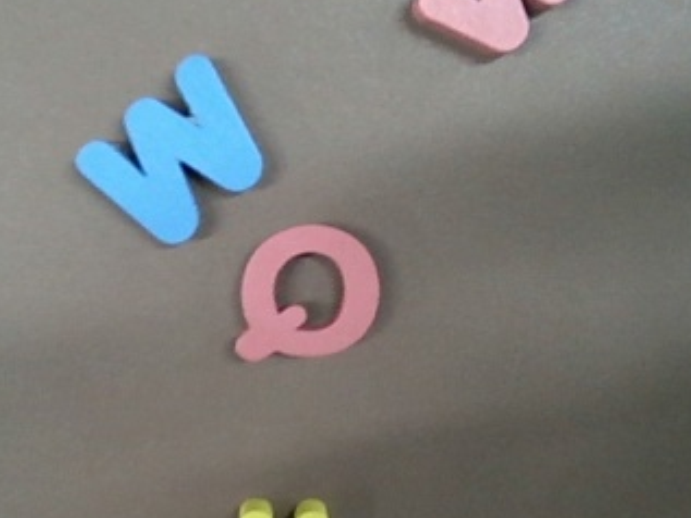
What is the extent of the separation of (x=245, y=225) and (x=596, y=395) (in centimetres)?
9.7

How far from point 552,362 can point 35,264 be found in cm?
12.9

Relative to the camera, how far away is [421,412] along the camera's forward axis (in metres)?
0.214

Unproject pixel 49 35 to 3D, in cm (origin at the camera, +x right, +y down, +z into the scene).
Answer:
(-6.8, -5.1, 19.3)

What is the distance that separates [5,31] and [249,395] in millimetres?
103

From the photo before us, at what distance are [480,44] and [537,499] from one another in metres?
0.113

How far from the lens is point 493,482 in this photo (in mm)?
218

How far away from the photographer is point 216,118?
0.632 feet

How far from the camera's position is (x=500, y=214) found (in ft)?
0.689

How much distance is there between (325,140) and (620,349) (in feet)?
0.292

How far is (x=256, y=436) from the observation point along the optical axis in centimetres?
21.0

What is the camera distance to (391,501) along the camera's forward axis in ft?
0.710

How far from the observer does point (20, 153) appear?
0.196 meters

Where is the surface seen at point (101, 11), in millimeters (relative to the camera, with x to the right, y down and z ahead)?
(-56, -56, 194)

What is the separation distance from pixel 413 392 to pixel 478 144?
62mm

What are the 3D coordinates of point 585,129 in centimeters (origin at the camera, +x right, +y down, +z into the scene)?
(5.5, -2.9, 21.0)

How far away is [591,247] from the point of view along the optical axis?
0.213m

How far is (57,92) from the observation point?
0.640ft
